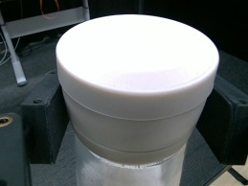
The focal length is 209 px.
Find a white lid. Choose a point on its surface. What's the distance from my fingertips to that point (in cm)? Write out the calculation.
Where the fingertips would meet: at (128, 85), depth ≈ 11.4 cm
White lid: at (137, 95), depth ≈ 5.8 cm
Forward = object depth - fingertip depth = 5.8 - 11.4 = -5.6 cm
Right of the fingertips ≈ -0.2 cm
Down from the fingertips ≈ -0.1 cm
Distance = sqrt(forward^2 + right^2 + down^2) = sqrt((-5.6)^2 + (-0.2)^2 + (-0.1)^2) = 5.6 cm
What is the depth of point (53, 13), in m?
1.67
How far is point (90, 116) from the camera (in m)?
0.07
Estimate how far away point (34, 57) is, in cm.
176.4
